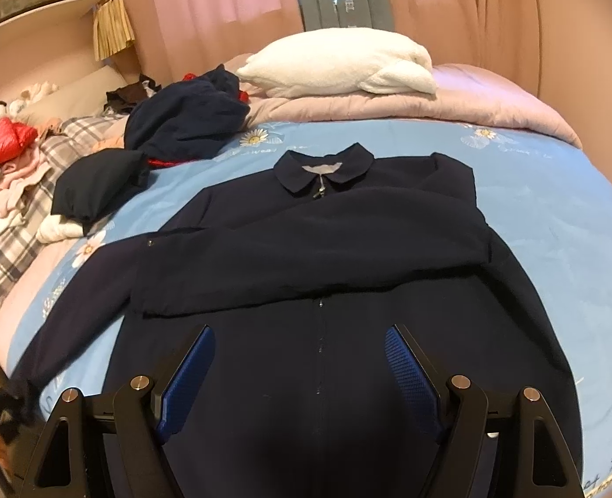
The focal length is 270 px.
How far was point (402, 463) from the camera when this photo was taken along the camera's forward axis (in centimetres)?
13.9

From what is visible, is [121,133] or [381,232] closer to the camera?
[381,232]

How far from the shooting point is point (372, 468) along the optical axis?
141 mm

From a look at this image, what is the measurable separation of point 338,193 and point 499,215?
232 millimetres

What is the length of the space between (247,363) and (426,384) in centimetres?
18.4

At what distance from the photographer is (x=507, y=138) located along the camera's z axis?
0.47 metres

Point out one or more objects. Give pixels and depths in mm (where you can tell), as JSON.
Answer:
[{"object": "flat collar", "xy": [354, 165], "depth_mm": 413}, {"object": "grey plaid blanket", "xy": [10, 236]}, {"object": "white fluffy pillow", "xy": [339, 66], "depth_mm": 542}, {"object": "rolled pale pink quilt", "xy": [470, 103], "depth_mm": 524}]

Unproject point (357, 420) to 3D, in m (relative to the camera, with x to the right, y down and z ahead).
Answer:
(0.039, 0.128, 0.171)

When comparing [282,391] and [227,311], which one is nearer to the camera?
[282,391]

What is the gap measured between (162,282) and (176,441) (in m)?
0.17

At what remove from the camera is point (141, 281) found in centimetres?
28.1

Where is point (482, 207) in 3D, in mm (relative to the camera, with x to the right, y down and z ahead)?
(250, -60, 323)

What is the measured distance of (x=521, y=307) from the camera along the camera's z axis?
0.18m

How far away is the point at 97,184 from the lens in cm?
44.3

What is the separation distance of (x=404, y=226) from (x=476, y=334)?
12.5 cm

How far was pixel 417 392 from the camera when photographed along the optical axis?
77mm

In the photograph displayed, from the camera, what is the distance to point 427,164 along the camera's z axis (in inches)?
15.01
